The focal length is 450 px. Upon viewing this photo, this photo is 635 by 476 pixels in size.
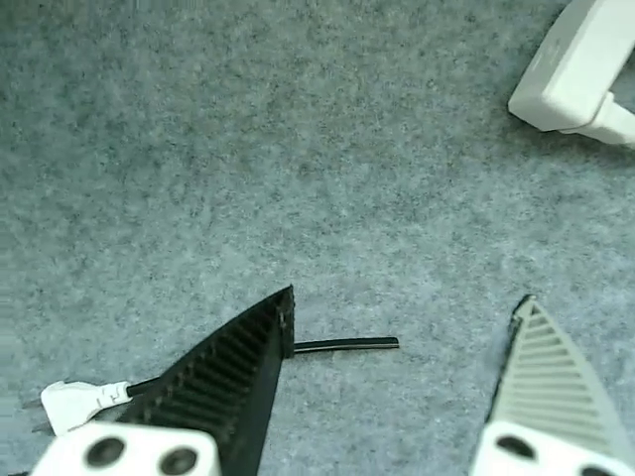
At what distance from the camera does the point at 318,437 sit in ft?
0.702

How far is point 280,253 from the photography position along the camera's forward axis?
20.0cm

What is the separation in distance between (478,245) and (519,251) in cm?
1.7

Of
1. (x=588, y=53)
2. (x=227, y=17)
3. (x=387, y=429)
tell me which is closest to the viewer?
(x=588, y=53)

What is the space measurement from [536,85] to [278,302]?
123 millimetres

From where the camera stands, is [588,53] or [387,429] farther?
[387,429]

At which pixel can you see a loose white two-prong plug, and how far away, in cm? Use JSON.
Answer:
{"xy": [73, 406], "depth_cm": 20.7}

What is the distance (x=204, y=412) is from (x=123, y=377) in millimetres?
151

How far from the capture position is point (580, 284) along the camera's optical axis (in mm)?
195

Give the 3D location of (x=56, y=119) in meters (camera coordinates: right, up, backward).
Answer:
(-0.114, 0.052, -0.197)

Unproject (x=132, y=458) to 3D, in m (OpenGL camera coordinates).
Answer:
(-0.029, -0.035, -0.071)

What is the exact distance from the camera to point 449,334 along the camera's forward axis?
20.2 cm

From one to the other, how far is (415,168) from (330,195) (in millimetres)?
38

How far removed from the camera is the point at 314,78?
0.617 ft

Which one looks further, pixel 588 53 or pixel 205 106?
pixel 205 106

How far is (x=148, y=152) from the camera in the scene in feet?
0.646

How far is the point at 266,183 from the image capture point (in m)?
0.196

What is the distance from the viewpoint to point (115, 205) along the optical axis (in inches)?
7.94
